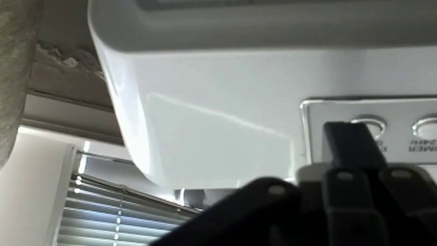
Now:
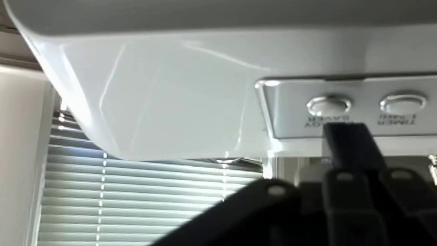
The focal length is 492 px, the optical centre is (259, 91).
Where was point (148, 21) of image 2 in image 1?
[210, 40]
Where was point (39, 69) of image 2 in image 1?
[62, 132]
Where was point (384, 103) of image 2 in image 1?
[416, 127]
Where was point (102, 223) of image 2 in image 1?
out of view
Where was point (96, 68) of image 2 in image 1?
[158, 85]
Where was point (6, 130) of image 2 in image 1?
[24, 190]
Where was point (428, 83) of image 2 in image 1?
out of view
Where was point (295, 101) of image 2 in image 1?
hidden
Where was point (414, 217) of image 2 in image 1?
on the gripper
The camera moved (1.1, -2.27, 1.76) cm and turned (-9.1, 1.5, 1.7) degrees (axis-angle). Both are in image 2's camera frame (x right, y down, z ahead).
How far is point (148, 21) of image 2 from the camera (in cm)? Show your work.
Same point in image 1: (210, 40)
Lens distortion: small
With the camera's turn undone = (210, 40) rotated by (9.1, -1.5, -1.7) degrees = (193, -40)
Shift in y = -40 - 21 = -61 px
Pixels from centre = -40 - 91 = -131 px
Depth = (focal length × move down - pixels from centre × move ahead) / shift = (492 × (-2.27) - (-131) × 1.76) / (-61) = (-1116.84 - (-230.56)) / (-61) = -886.28 / (-61) = 14.5 cm
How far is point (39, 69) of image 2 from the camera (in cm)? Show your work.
Same point in image 1: (62, 132)
Lens distortion: small
With the camera's turn undone = (62, 132) rotated by (9.1, -1.5, -1.7) degrees = (47, 60)
Shift in y = 60 - 69 = -9 px, too small to triangulate
Estimated depth ≈ 108.0 cm
